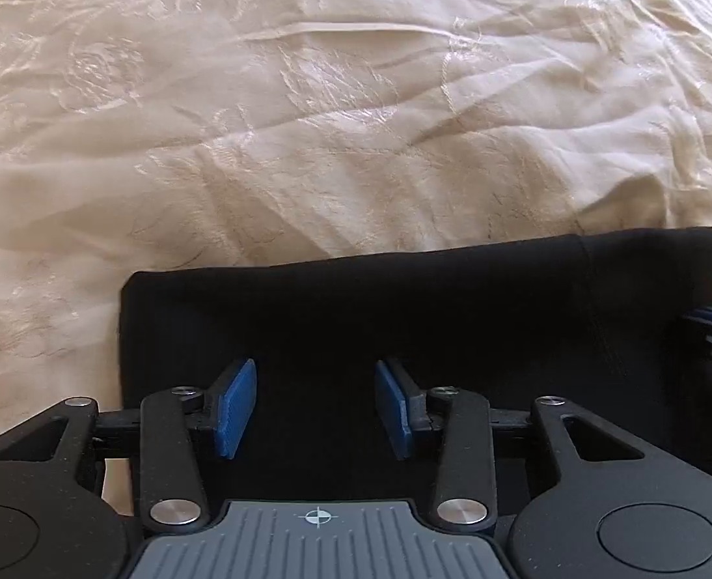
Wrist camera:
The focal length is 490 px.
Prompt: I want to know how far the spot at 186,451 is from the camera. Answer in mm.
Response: Approx. 75 mm

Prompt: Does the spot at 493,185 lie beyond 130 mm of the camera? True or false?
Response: True

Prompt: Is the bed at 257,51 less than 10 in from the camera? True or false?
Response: True

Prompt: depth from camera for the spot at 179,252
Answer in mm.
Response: Approx. 171 mm

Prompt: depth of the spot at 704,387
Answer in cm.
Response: Approx. 16.9 cm

